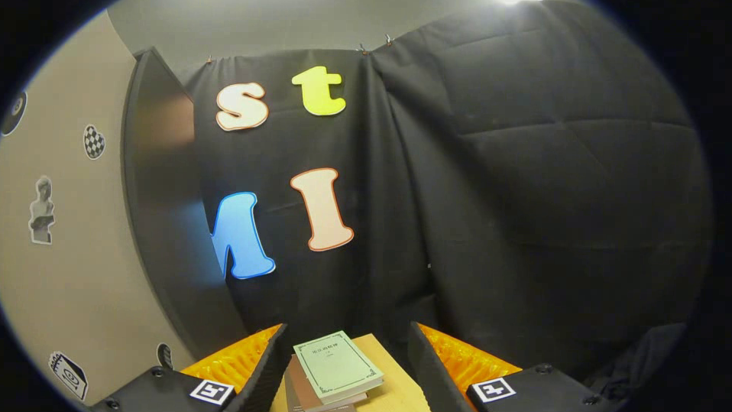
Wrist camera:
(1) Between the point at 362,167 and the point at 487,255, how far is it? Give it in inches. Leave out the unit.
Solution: 21.5
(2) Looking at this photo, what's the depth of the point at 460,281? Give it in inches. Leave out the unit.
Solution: 28.6
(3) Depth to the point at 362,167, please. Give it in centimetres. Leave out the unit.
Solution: 87.9
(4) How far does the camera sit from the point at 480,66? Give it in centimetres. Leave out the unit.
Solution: 57.0
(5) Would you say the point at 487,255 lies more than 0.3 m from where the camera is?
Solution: yes
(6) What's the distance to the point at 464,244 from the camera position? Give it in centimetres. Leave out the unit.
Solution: 71.4
